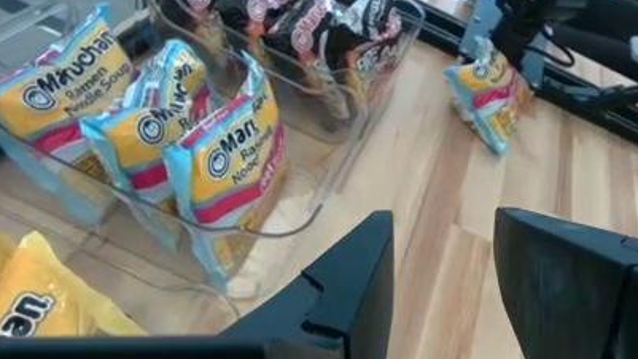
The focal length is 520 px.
I want to know how far pixel (454, 73) is from the camera. Answer: About 57.5 centimeters
which is deeper pixel (525, 304) or pixel (62, 10) Answer: Pixel (62, 10)
What's the distance to pixel (108, 16) from the camera position? Answer: About 45.8 centimeters
How far off is pixel (339, 210) from whoever took this picture? Answer: About 48.7 centimeters
How far is pixel (194, 69) from me, looking through this camera? Answer: About 43.4 centimeters
What's the depth of pixel (487, 173) in this frame? Answer: About 57.3 centimeters
